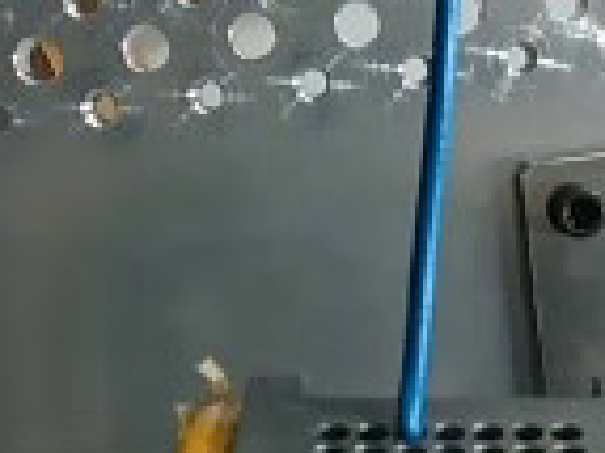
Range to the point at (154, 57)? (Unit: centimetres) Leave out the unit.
24.4
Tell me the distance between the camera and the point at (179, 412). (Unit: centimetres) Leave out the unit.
25.2
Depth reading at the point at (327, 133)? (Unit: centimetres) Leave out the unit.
24.4
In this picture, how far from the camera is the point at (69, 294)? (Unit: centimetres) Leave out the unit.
24.9
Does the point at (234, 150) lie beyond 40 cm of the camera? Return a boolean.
false
